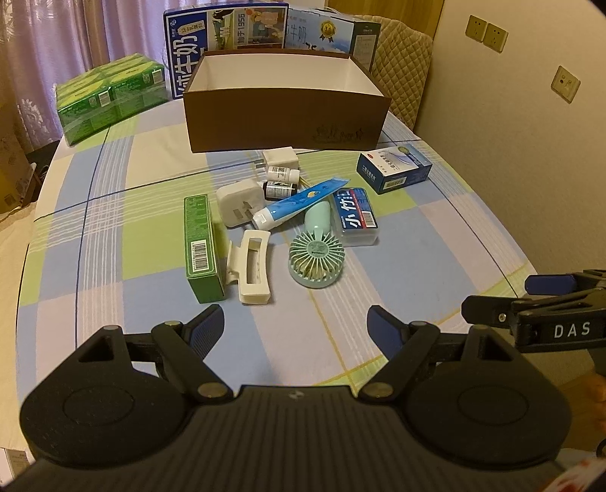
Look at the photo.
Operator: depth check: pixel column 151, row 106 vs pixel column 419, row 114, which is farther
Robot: pixel column 419, row 114
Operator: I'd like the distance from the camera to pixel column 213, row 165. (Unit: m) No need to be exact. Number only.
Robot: 0.44
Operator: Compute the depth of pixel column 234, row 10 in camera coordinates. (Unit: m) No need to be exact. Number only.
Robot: 0.45
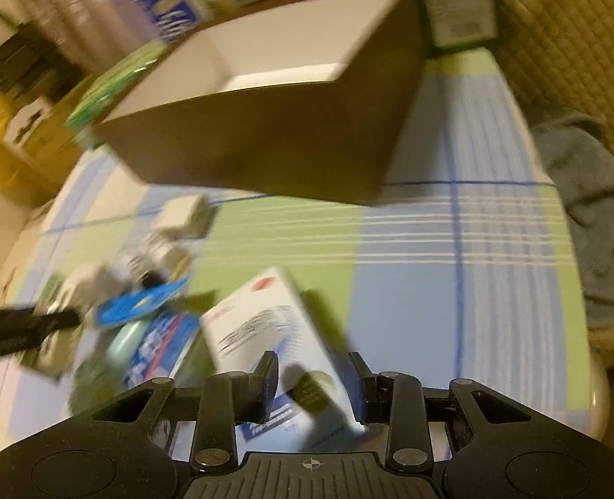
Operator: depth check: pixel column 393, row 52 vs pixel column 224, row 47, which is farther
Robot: pixel column 224, row 47
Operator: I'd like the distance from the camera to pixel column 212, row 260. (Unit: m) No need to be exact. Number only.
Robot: 0.30
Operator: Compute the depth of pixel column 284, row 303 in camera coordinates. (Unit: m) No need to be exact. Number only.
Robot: 0.18
